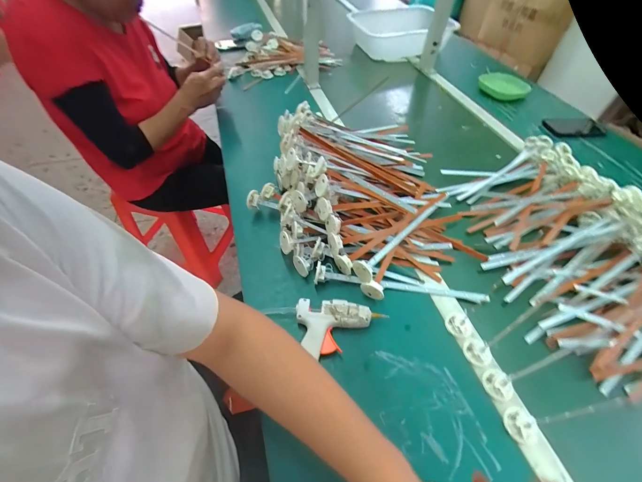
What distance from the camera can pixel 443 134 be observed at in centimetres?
86.6

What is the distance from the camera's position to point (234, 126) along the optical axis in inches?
33.46

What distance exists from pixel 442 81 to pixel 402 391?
1069mm

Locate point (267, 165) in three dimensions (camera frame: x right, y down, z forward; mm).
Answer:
(-159, -227, 871)

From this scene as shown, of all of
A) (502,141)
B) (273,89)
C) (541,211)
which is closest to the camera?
(541,211)

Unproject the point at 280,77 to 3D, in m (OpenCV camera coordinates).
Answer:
(-0.150, -0.604, 1.078)

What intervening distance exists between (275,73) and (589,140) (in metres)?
1.042

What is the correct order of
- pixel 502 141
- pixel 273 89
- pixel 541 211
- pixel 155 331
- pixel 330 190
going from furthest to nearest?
pixel 273 89 > pixel 502 141 > pixel 541 211 > pixel 330 190 > pixel 155 331

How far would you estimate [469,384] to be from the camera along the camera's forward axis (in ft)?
1.334

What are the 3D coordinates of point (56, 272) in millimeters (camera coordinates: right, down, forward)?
(-160, 19, 175)

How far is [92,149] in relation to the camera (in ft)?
2.535

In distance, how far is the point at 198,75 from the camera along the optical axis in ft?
2.514

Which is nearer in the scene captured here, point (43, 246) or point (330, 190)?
point (43, 246)

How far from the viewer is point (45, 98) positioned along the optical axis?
0.716m

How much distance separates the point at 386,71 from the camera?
4.205ft

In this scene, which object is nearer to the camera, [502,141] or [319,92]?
[502,141]

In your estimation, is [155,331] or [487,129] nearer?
[155,331]

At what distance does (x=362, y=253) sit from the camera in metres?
0.514

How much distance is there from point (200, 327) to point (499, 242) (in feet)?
1.864

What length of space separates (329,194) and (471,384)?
363 millimetres

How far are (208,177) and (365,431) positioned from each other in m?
0.887

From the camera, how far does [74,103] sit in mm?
683

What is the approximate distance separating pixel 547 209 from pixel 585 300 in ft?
0.666
